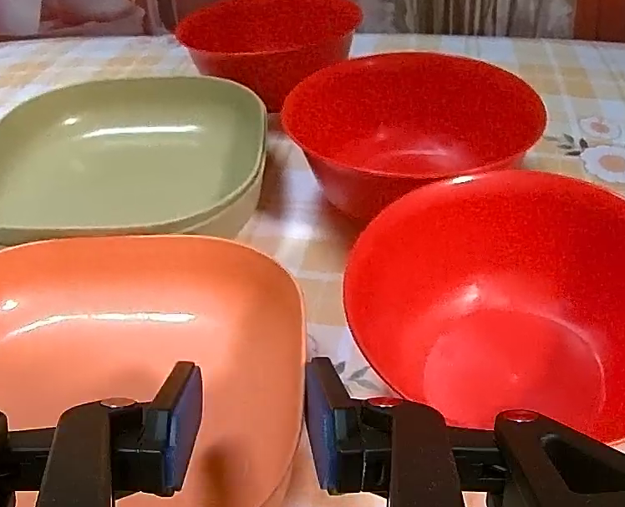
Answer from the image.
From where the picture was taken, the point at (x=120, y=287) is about 8.2 inches away.
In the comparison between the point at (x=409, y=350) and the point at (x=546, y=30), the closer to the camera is the point at (x=409, y=350).
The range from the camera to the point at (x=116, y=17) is 25.0 inches.
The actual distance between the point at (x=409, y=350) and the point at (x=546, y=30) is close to 16.6 inches.
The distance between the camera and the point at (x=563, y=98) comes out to 14.8 inches.
